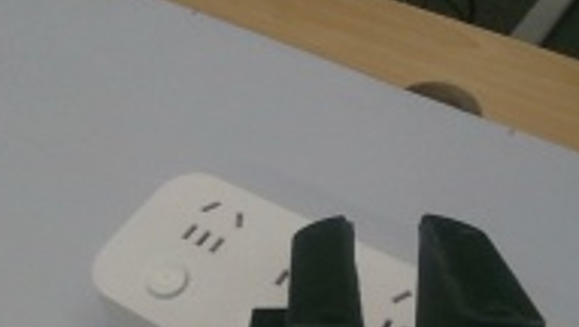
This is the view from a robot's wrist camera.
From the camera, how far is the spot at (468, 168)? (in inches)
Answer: Depth: 12.4 in.
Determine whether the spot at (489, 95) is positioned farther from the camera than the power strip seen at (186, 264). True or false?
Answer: True.
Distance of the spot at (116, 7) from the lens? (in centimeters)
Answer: I'd estimate 40.5 cm.
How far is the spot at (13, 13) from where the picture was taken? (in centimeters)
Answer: Approximately 40.5 cm.
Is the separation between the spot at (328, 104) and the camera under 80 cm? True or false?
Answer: True.
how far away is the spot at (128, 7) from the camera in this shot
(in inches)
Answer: Roughly 15.9 in.
